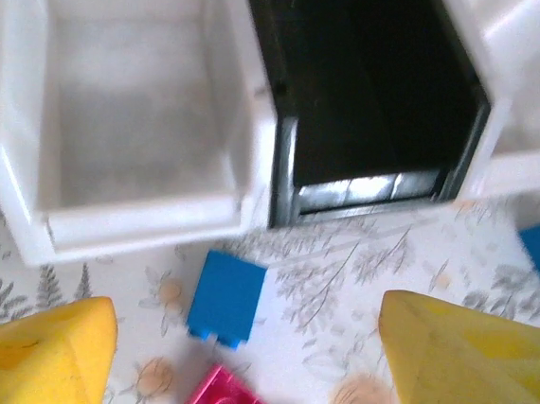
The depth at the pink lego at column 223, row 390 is 0.19 m.
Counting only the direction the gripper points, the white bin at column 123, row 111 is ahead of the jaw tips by 0.16 m.
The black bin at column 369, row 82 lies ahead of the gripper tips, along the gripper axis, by 0.21 m.
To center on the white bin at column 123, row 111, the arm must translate left.
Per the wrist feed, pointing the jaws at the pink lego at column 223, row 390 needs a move down.
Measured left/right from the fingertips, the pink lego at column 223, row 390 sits 0.01 m to the left.
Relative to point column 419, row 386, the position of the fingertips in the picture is higher.
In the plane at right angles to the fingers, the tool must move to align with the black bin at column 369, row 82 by 0.10 m to the right and 0.02 m up.
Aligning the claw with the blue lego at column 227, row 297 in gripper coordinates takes 0.01 m to the left and 0.07 m down.
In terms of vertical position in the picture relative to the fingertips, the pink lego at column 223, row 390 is further down.
